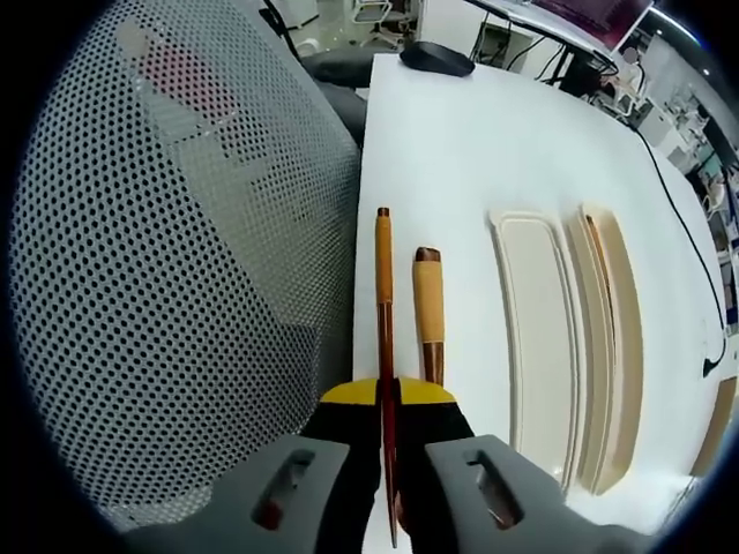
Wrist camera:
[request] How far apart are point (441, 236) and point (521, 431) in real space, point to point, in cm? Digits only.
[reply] 14
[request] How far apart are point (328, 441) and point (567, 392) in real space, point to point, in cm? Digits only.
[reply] 16
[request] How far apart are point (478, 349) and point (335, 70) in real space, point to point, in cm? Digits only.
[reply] 90
